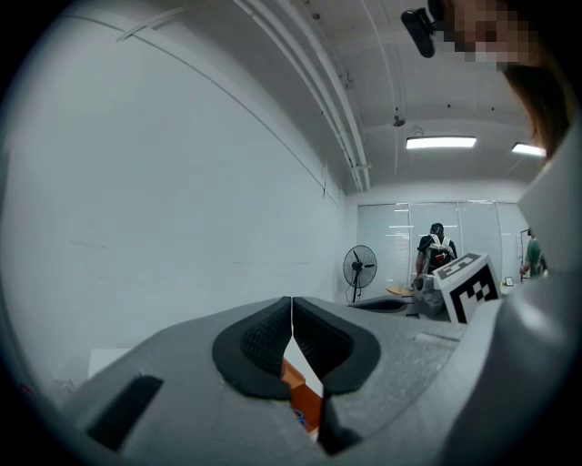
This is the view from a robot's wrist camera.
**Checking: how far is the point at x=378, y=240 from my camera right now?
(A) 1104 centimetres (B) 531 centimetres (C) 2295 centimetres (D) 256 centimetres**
D

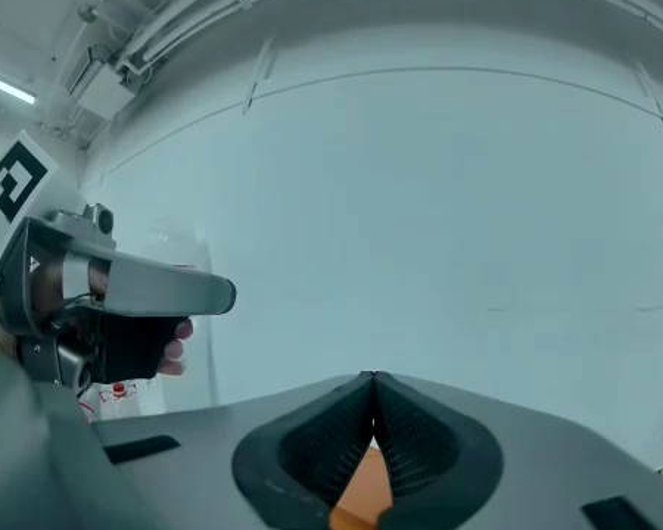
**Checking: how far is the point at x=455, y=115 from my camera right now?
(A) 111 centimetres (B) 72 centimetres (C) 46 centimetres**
B

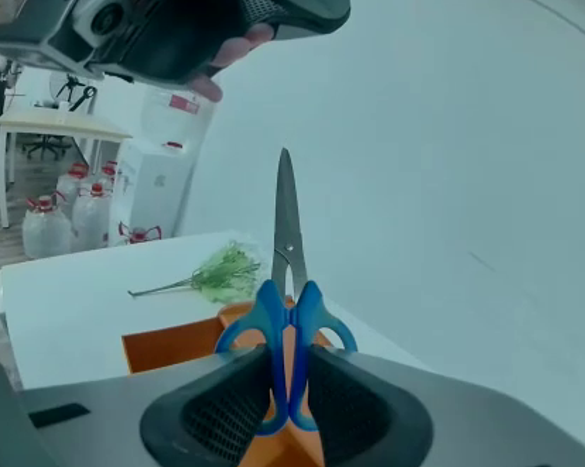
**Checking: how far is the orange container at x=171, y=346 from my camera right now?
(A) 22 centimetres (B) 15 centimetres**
A

